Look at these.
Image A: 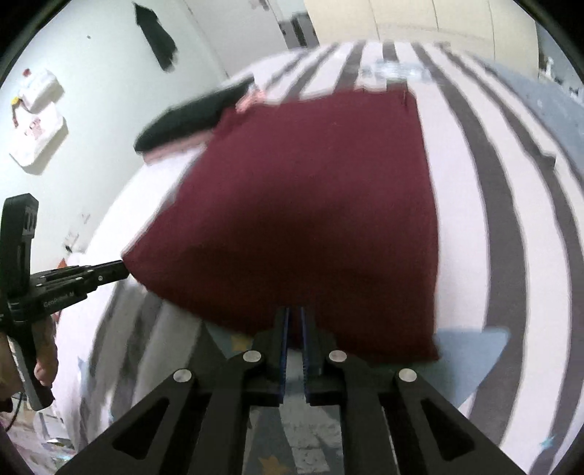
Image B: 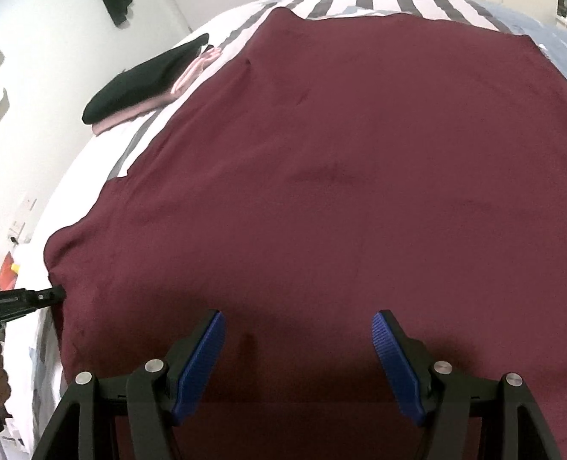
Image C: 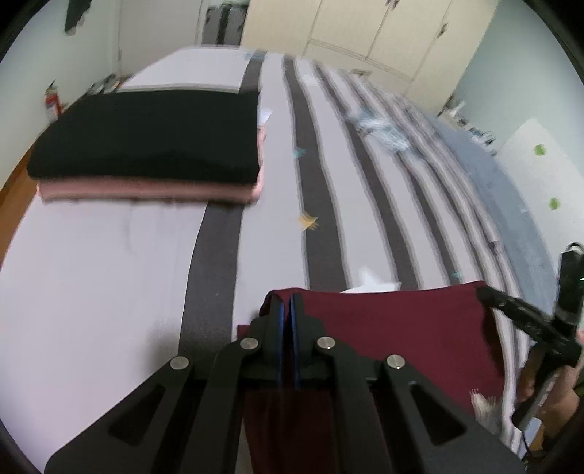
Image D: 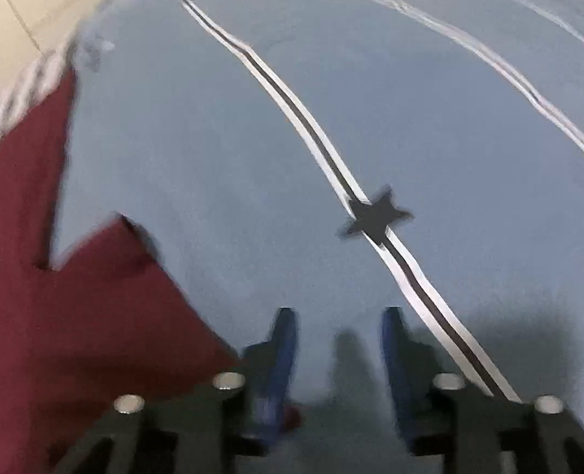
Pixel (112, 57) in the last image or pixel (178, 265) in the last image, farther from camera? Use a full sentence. Of the two, pixel (112, 57) in the last image and pixel (178, 265) in the last image, the farther is pixel (112, 57) in the last image.
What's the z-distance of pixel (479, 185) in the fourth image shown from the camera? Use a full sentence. Along the camera's viewing axis, pixel (479, 185) in the fourth image shown is 188 mm out.
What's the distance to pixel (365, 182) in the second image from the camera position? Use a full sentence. Pixel (365, 182) in the second image lies at roughly 177 mm from the camera.
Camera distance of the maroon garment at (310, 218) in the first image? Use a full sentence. Relative to the camera, the maroon garment at (310, 218) in the first image sits at a depth of 174 mm.
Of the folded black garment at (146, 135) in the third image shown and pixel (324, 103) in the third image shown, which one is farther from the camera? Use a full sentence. Of pixel (324, 103) in the third image shown and the folded black garment at (146, 135) in the third image shown, the more distant from the viewpoint is pixel (324, 103) in the third image shown.
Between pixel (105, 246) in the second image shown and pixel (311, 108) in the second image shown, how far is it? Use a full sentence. Pixel (311, 108) in the second image shown and pixel (105, 246) in the second image shown sit about 254 mm from each other.
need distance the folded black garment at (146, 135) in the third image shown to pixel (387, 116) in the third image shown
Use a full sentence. As the crow flies, the folded black garment at (146, 135) in the third image shown to pixel (387, 116) in the third image shown is 611 mm.
